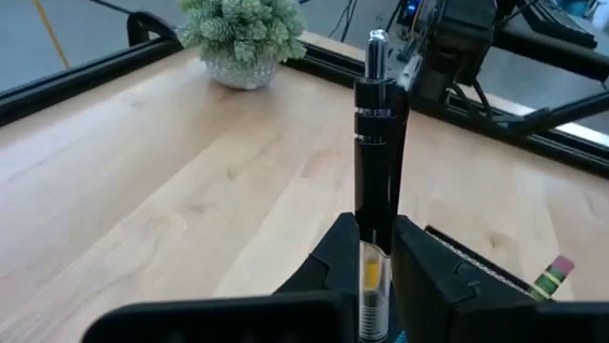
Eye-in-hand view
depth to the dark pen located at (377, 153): 0.09 meters
